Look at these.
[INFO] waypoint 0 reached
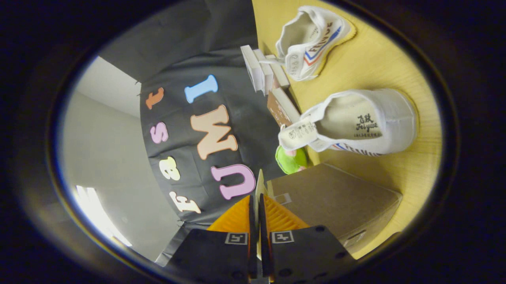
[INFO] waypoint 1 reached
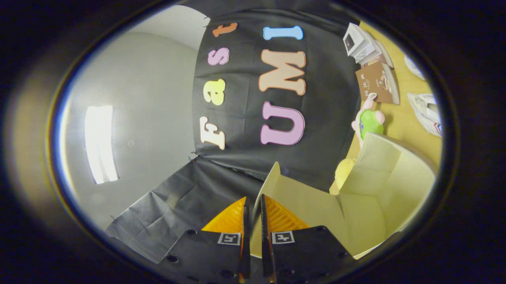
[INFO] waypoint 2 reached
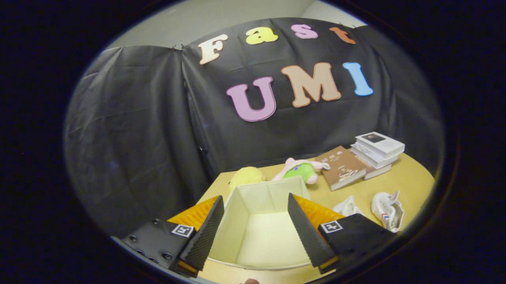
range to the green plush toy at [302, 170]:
458 mm
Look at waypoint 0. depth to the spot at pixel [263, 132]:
902 mm
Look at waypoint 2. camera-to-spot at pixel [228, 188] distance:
643 mm
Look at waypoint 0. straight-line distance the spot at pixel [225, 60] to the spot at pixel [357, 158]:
1160 mm
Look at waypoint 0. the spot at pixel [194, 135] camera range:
961 mm
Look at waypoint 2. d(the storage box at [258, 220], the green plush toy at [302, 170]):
260 mm
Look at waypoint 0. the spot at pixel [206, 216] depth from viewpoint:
1077 mm
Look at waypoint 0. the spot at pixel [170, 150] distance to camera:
1009 mm
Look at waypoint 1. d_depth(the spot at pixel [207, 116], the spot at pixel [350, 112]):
499 mm
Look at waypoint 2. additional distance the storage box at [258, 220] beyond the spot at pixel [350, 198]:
113 mm
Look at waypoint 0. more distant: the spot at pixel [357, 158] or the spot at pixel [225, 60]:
the spot at pixel [225, 60]
